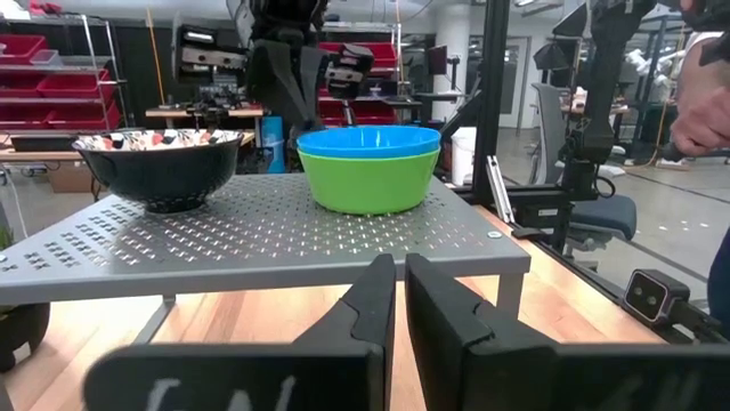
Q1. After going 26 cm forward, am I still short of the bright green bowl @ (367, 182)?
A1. nope

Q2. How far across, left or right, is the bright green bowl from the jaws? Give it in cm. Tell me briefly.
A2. Estimate: 1.1 cm to the left.

